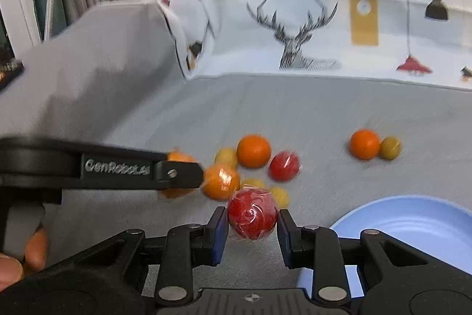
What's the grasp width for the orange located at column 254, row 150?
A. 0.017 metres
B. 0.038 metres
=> B. 0.038 metres
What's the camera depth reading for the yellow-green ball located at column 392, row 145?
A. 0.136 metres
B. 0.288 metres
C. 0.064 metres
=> B. 0.288 metres
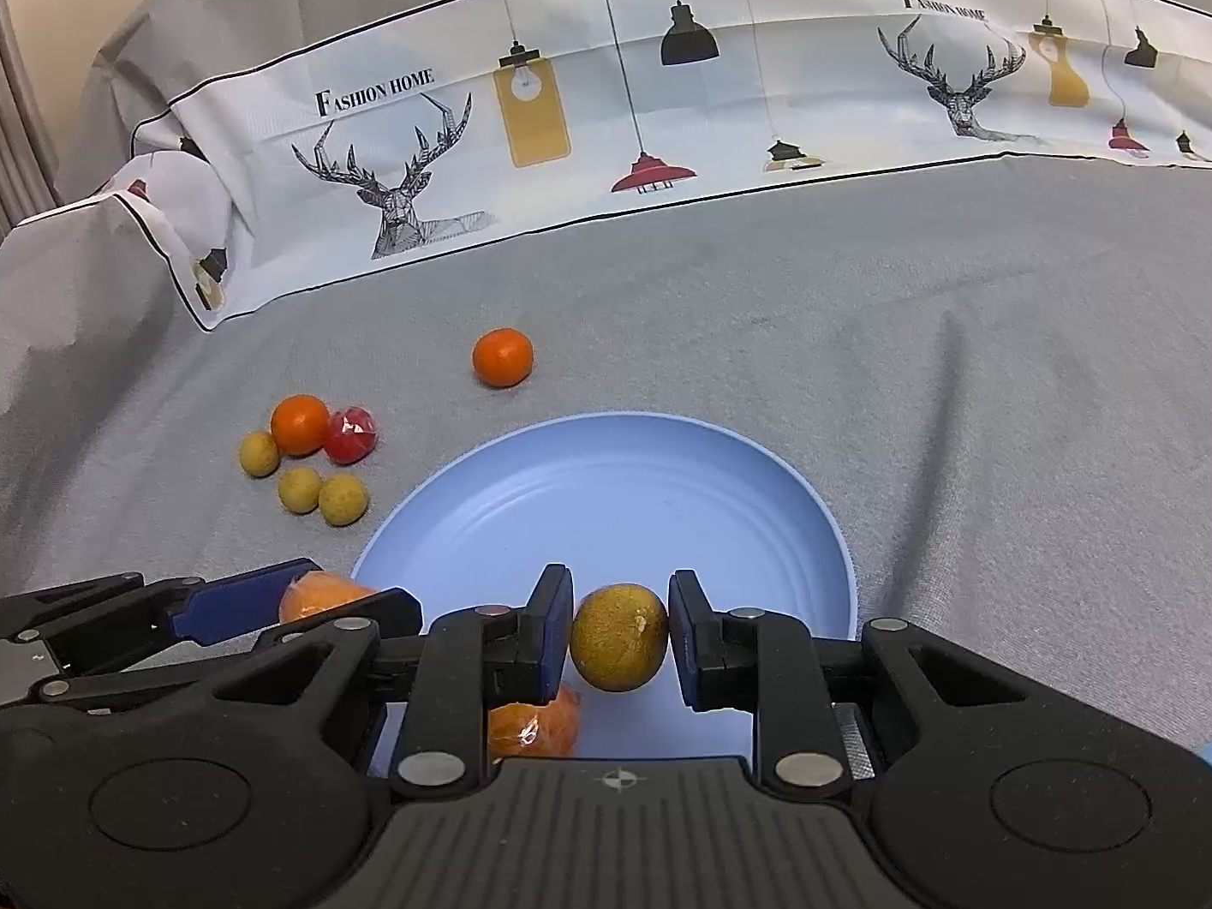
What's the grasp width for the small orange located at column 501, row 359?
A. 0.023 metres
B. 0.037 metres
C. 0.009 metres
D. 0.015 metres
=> B. 0.037 metres
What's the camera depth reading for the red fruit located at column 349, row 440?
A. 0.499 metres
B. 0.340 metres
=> B. 0.340 metres
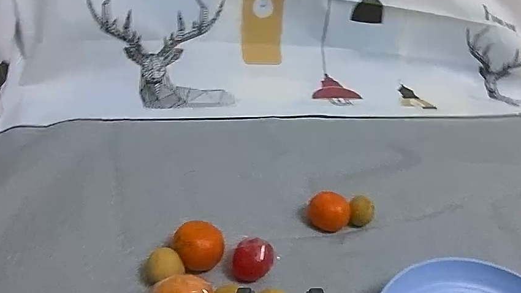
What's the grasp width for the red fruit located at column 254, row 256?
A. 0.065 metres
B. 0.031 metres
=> B. 0.031 metres
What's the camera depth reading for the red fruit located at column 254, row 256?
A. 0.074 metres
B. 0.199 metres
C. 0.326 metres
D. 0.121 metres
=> C. 0.326 metres
